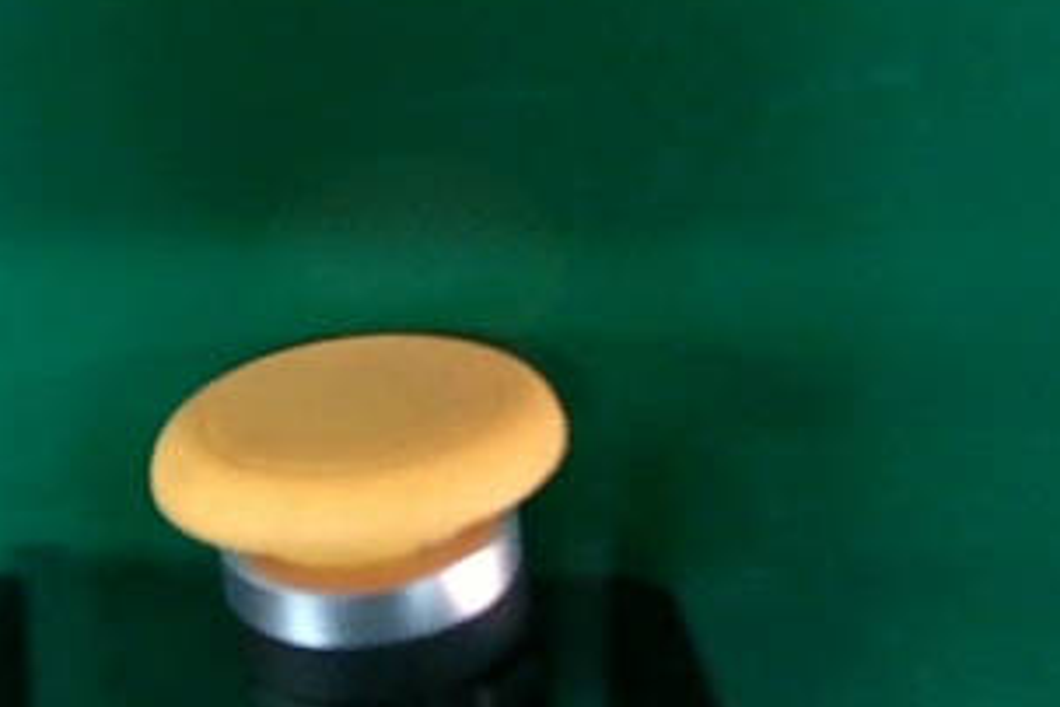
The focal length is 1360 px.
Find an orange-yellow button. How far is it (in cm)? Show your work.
Position in the image: (341, 453)
Endpoints: (150, 478), (564, 426)
Span in the image = sqrt((564 - 150)^2 + (478 - 426)^2) = 417 px
Physical span ≈ 3.9 cm
Distance = focal length * physical span / span in the image = 1360 * 3.9 / 417 = 12.7 cm
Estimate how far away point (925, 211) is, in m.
0.133
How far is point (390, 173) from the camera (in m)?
0.137
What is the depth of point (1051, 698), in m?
0.144
